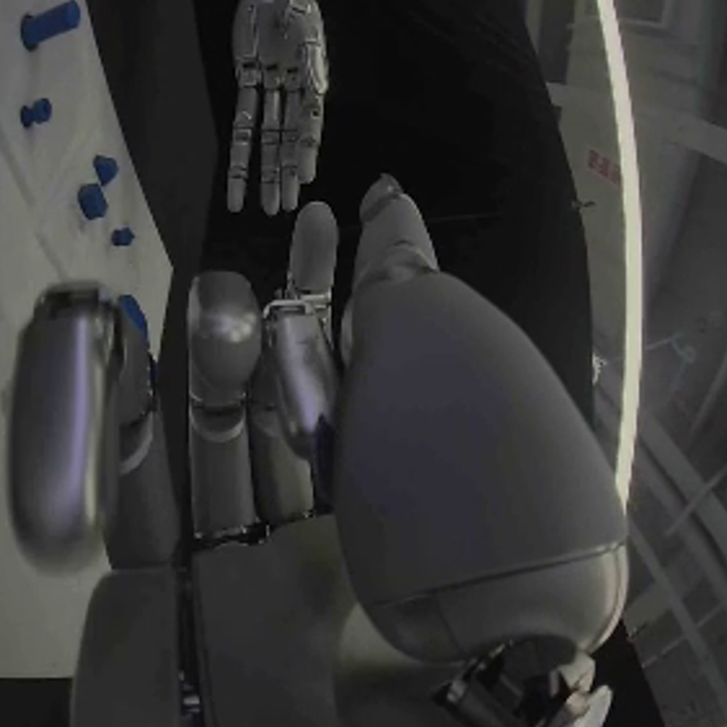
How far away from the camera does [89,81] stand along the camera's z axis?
0.699ft

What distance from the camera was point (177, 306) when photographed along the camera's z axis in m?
0.486

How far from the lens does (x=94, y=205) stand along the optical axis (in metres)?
0.228

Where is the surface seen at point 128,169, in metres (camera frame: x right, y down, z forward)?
(-0.268, -0.167, 0.313)

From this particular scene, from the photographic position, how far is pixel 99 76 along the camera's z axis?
0.750 ft

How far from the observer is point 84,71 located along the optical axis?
0.661ft

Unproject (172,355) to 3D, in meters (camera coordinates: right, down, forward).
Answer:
(-0.273, -0.003, 0.457)

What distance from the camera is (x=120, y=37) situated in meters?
0.253

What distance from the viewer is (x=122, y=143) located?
0.963 ft

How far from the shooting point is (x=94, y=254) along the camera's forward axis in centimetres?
25.6

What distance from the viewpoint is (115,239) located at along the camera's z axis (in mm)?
291
